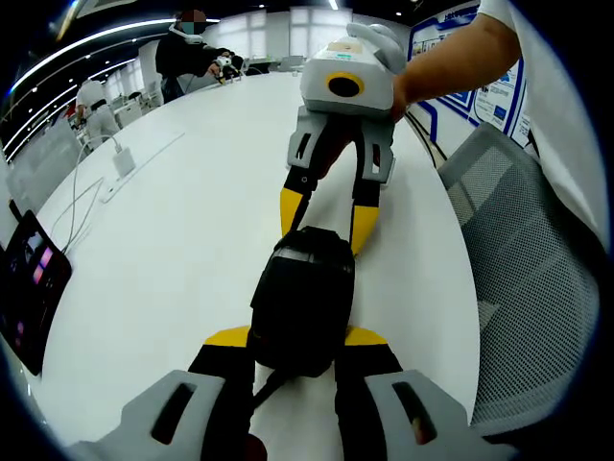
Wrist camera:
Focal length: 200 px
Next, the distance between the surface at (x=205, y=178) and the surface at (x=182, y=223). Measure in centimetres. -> 9.1 centimetres.
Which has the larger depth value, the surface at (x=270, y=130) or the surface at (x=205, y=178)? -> The surface at (x=270, y=130).
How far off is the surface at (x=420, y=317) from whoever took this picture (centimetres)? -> 14.9 centimetres.
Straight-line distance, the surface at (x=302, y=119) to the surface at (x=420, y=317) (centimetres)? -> 21.1 centimetres.
